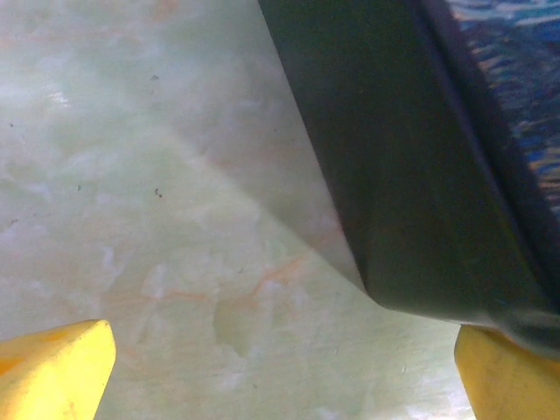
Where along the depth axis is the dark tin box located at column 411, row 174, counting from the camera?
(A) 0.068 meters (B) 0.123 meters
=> (A) 0.068 meters
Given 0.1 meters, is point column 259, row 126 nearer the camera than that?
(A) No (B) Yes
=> (A) No
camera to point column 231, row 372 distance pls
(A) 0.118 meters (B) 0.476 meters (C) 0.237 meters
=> (A) 0.118 meters
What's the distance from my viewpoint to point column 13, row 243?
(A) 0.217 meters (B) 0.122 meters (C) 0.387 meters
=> (B) 0.122 meters
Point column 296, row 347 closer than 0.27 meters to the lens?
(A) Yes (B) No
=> (A) Yes
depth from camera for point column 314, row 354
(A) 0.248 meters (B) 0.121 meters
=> (B) 0.121 meters
